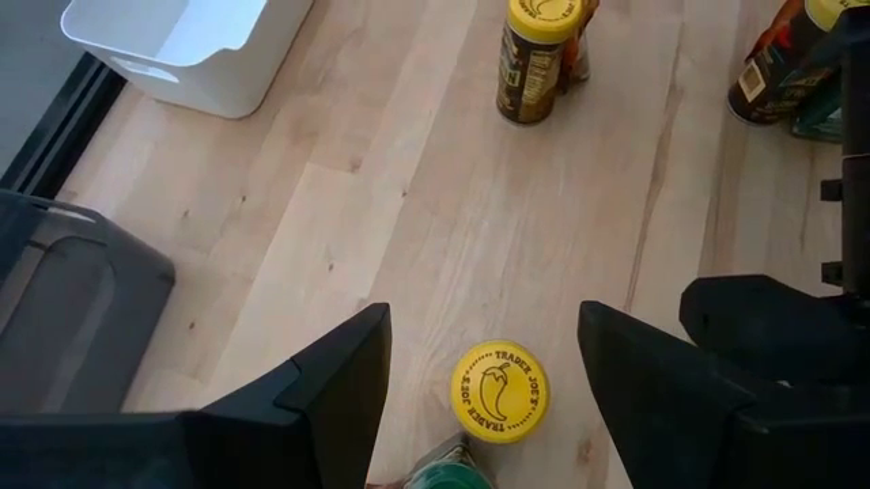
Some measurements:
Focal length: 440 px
side offset from the jaws to the yellow-lidded jar at column 499, row 391 - Right 1.9 centimetres.
gripper advance needed to reach the yellow-lidded jar at column 499, row 391 - 8.0 centimetres.
